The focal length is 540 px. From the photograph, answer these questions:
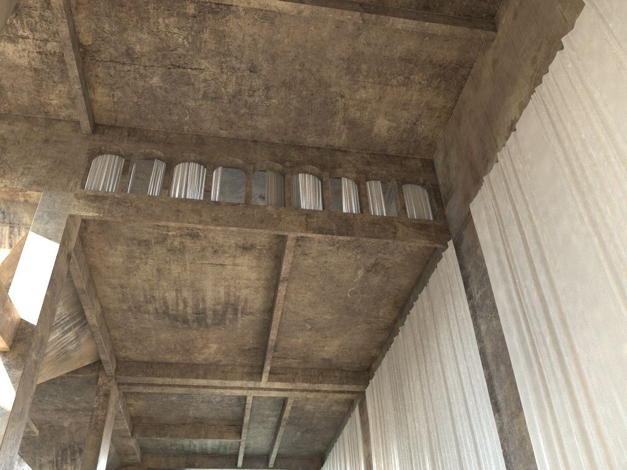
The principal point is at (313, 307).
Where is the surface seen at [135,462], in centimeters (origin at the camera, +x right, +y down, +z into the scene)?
(-782, 683, 2365)

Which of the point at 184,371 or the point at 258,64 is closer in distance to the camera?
the point at 258,64

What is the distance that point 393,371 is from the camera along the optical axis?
584 inches

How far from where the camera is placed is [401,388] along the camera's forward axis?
1414 centimetres

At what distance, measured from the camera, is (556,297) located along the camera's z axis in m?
7.63

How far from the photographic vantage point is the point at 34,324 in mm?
9193

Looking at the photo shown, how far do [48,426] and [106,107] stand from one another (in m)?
12.9

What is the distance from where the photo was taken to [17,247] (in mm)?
11159

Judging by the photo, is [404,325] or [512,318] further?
[404,325]

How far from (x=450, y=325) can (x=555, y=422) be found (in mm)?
4019

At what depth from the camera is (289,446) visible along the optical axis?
950 inches

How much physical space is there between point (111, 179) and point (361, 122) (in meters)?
5.72

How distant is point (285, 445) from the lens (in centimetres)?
2406

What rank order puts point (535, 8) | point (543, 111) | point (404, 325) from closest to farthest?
point (543, 111)
point (535, 8)
point (404, 325)

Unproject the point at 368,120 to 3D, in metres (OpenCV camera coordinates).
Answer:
(1.27, -4.29, 12.31)

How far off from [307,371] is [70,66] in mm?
10915

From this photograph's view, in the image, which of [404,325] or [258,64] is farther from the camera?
[404,325]

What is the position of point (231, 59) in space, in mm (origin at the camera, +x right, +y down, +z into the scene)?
(-1665, -5067, 10959)

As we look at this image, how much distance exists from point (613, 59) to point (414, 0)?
466cm

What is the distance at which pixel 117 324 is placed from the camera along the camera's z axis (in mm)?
15133

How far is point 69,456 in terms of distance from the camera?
2011cm

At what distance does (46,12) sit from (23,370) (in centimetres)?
668

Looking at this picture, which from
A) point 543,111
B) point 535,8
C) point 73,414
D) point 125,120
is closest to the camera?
point 543,111
